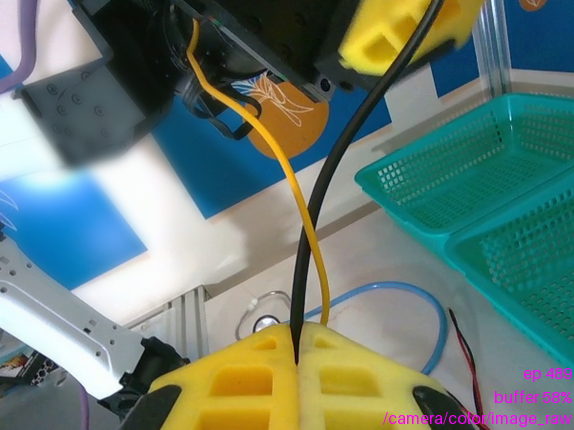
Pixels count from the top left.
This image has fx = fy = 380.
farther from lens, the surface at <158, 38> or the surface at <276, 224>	the surface at <276, 224>
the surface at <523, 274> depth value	460 millimeters
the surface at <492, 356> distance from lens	415 millimeters
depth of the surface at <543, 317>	421 millimeters
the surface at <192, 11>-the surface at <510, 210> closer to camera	the surface at <192, 11>
